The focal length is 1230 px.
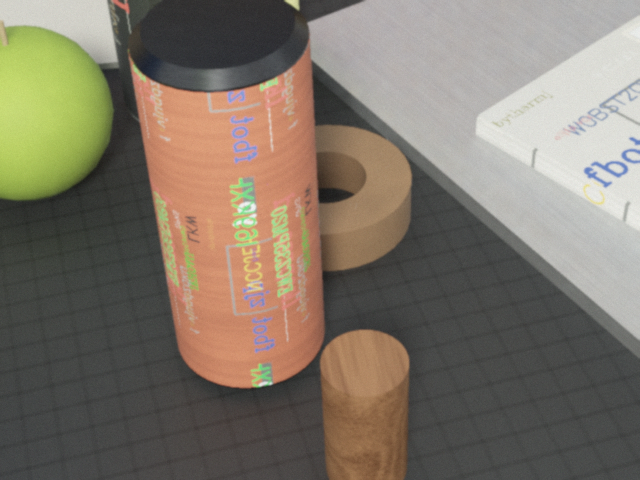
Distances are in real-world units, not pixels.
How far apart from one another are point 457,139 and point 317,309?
0.13 meters

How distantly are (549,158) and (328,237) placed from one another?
0.324 feet

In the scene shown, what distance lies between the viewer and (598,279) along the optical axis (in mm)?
450

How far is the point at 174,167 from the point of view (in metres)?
0.36

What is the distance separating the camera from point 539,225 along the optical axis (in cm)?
47.3

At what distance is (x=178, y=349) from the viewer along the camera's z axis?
17.44 inches

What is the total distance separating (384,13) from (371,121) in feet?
0.26

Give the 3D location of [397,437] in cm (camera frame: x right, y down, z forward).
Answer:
(2.4, 6.1, 37.8)

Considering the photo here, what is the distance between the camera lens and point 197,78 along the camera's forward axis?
33.8cm

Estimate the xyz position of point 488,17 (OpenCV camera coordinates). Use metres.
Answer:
(0.080, -0.106, 0.582)

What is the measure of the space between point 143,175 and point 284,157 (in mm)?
167

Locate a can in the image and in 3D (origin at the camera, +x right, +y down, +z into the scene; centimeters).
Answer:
(234, 183), at (-2.5, -1.7, 36.0)

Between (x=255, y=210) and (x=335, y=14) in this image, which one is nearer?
(x=255, y=210)

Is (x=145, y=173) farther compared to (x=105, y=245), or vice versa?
(x=145, y=173)

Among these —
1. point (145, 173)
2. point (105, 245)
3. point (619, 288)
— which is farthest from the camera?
point (145, 173)

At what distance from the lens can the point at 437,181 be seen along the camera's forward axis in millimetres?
506

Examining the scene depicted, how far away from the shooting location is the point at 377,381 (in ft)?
1.19

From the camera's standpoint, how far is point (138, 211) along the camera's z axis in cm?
50.0
